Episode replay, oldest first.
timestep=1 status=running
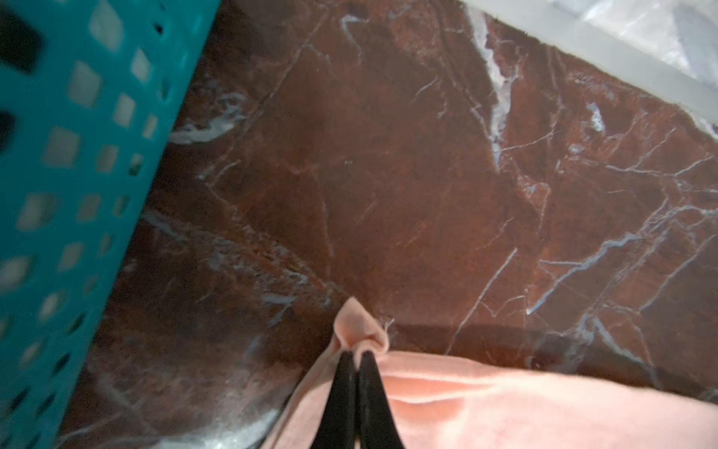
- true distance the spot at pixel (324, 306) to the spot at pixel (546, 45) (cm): 14.6
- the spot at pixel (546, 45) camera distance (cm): 11.4
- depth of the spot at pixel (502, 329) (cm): 11.3
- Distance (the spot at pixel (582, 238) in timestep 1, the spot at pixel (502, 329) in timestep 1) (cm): 5.7
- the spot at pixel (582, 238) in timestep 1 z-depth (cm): 11.9
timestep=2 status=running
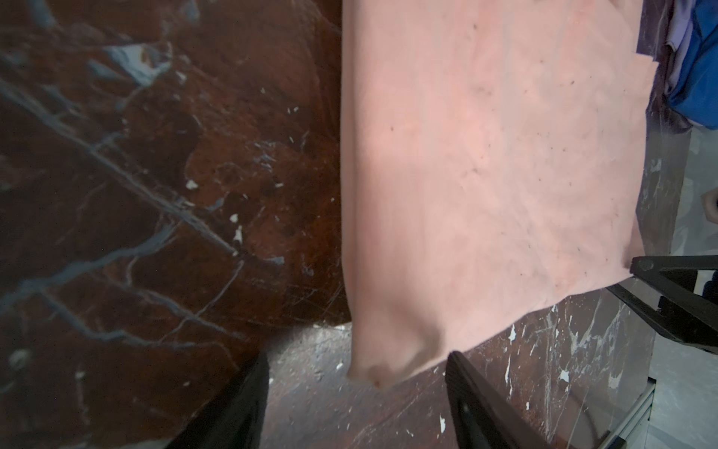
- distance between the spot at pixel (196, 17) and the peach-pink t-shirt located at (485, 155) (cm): 12.0
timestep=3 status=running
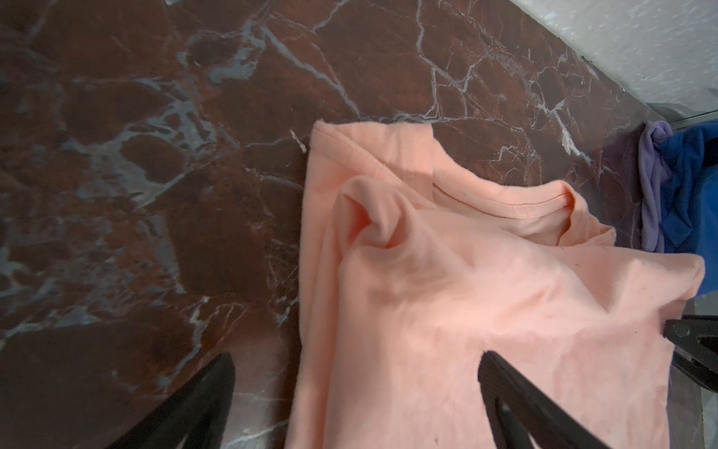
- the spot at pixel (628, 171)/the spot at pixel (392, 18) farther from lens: spot at pixel (628, 171)
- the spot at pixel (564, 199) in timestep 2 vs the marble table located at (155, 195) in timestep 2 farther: spot at pixel (564, 199) in timestep 2
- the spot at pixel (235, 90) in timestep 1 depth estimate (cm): 9.3
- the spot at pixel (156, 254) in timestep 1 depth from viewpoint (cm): 9.0
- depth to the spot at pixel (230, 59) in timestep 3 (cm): 11.5
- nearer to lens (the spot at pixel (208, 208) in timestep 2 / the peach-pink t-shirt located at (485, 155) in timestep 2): spot at pixel (208, 208) in timestep 2
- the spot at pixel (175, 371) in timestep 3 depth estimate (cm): 9.9
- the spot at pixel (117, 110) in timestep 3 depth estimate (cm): 9.6
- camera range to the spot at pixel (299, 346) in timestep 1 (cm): 9.9
